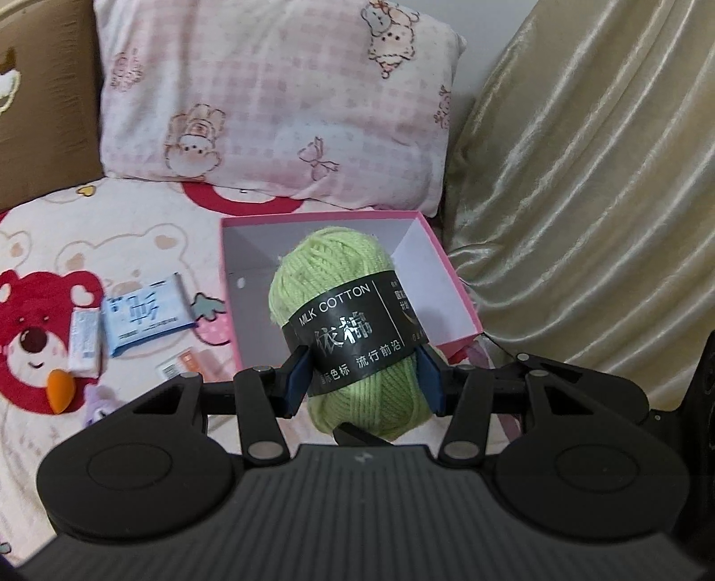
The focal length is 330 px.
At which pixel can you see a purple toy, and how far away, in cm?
(101, 398), 26.8 cm

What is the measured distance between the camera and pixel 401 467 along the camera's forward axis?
0.057 meters

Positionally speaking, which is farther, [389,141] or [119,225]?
[389,141]

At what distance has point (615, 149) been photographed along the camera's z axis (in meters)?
0.478

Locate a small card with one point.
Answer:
[188, 364]

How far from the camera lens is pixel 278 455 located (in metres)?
0.060

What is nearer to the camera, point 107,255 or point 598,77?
point 107,255

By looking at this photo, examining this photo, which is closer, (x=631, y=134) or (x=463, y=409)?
(x=463, y=409)

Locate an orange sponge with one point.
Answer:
(60, 391)

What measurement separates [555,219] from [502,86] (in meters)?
0.380

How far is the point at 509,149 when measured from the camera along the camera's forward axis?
0.745 m

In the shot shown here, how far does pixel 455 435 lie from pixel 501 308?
2.534 ft

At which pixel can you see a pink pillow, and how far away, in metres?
(268, 103), 0.461 metres

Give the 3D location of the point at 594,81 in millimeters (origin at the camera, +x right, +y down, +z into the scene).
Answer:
(511, -427, 506)

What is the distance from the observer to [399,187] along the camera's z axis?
0.581m

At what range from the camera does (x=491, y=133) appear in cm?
77.4

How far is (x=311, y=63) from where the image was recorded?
0.436 metres

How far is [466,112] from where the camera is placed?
0.805m

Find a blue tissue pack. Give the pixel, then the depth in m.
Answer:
[143,313], 0.353 m

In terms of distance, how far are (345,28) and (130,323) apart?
0.519 metres

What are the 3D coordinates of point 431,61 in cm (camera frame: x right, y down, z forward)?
(11.8, -36.5, 47.7)

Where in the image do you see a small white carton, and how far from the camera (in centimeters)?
[85, 340], 29.9 centimeters

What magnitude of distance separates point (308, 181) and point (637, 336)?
28.05 inches
